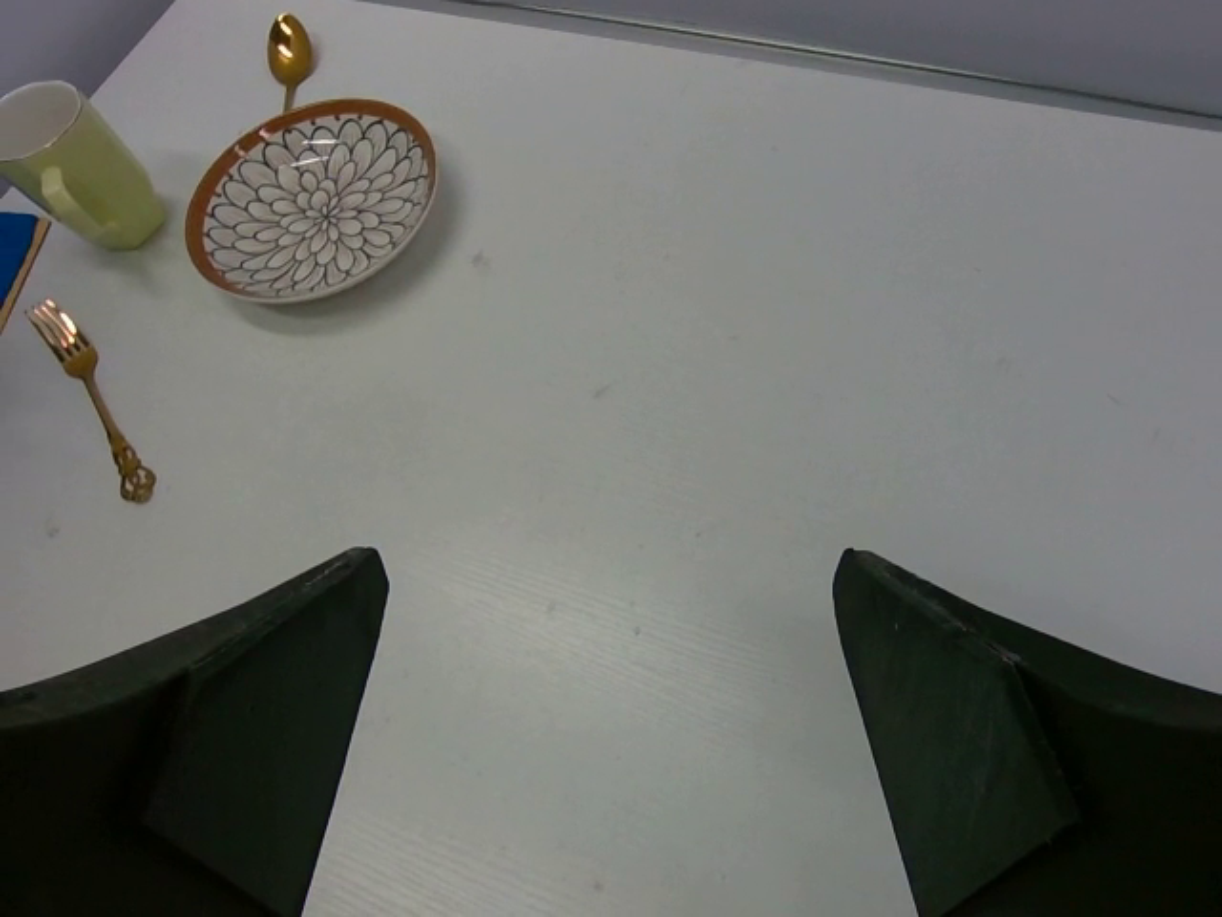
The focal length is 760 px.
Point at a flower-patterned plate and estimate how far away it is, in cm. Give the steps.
Location: (319, 195)
Endpoints: (188, 243), (436, 160)
Span in pixels = sqrt((436 - 188)^2 + (243 - 160)^2) = 262 px
Actual span: about 20.2 cm
Distance from the camera = focal length * actual span / span in pixels = 760 * 20.2 / 262 = 58.6 cm
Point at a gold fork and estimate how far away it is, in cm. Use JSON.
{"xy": [58, 329], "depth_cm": 59.1}
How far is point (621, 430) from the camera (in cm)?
48.2
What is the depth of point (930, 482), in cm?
44.1
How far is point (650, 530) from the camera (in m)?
0.453
